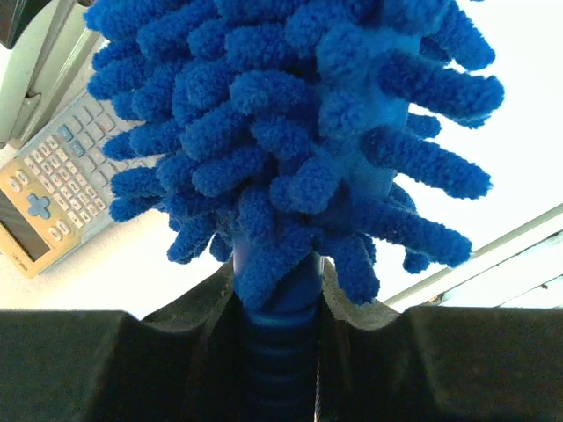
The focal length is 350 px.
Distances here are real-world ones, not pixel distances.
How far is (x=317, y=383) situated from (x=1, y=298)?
0.34m

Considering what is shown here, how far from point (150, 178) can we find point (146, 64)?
0.03 m

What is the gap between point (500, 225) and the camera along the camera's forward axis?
0.23 metres

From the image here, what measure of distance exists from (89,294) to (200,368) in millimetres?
282

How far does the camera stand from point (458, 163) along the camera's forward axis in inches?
2.53

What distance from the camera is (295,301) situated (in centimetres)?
9.0

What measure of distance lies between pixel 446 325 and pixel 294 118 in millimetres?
47

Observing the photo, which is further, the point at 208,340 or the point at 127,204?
the point at 127,204

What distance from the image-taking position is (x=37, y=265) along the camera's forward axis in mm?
277

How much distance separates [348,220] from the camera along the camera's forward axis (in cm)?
7.5

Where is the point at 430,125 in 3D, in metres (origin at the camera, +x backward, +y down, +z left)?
(-0.093, -0.023, -0.040)

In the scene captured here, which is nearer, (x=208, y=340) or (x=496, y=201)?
(x=208, y=340)

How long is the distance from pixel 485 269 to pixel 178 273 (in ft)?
0.75

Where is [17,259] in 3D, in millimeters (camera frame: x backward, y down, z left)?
(-277, 40, 214)

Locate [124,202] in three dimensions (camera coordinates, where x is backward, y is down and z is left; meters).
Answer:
(-0.091, -0.002, 0.042)

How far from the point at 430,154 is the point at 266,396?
8.0cm

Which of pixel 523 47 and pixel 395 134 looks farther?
pixel 523 47

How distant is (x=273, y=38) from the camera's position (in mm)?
64

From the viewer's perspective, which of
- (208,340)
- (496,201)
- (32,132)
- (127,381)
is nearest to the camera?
(127,381)

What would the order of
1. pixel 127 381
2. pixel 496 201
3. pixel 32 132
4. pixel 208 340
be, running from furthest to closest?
pixel 32 132 > pixel 496 201 > pixel 208 340 > pixel 127 381

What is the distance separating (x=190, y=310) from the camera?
0.08 meters

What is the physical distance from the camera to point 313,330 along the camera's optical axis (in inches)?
3.74

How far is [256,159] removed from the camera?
72 mm
